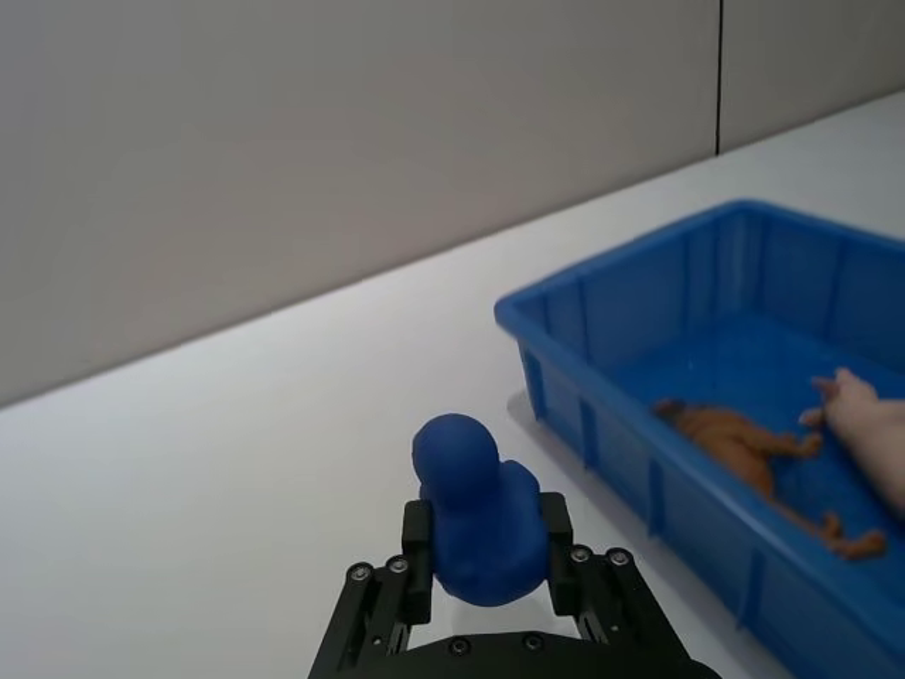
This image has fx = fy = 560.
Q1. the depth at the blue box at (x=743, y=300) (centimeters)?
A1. 33.5 cm

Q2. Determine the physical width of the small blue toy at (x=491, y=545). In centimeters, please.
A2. 3.2 cm

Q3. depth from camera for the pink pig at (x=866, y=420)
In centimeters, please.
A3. 22.2 cm

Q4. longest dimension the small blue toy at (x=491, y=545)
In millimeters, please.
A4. 55 mm

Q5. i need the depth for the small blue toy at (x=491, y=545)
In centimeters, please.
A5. 15.7 cm

